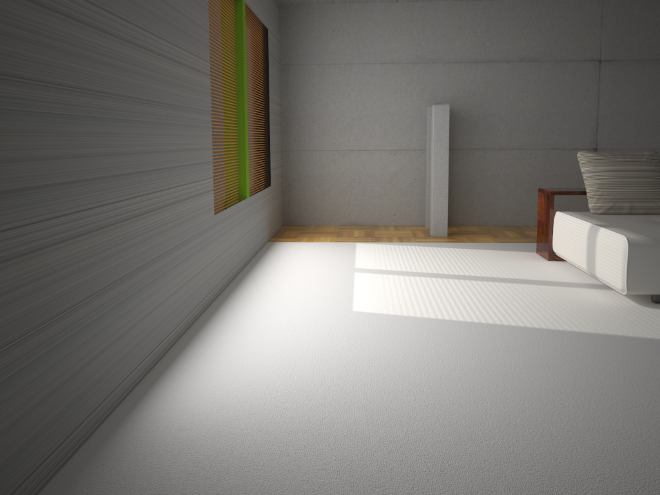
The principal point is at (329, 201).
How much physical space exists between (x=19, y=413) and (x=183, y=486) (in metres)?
0.62

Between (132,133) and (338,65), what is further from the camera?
(338,65)

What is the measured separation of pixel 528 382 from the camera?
2.93m

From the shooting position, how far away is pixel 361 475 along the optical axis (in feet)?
6.97

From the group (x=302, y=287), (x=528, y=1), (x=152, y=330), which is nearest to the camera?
(x=152, y=330)

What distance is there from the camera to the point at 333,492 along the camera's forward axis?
2.03m

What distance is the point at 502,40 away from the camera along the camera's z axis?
7.92 m

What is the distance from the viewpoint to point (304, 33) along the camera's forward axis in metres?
8.05

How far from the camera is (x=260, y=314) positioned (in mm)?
4106

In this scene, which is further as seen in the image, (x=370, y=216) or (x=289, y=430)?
(x=370, y=216)

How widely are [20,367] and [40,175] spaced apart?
2.17 ft

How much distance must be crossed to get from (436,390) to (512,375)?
0.47 metres

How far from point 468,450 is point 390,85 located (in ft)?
20.9

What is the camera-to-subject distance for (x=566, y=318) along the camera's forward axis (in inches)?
156

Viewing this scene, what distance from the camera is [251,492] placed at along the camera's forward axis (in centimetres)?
203

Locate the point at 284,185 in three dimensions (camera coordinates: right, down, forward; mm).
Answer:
(-662, -242, 8306)

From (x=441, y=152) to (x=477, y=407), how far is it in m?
4.85

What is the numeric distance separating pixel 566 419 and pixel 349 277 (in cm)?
279

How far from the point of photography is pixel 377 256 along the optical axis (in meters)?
6.11

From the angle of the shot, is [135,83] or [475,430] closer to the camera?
[475,430]

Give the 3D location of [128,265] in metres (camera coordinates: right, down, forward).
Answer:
(-0.99, 0.32, 2.81)

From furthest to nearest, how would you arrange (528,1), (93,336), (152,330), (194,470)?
(528,1) → (152,330) → (93,336) → (194,470)

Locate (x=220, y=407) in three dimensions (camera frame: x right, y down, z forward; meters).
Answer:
(-0.52, 0.97, 2.68)
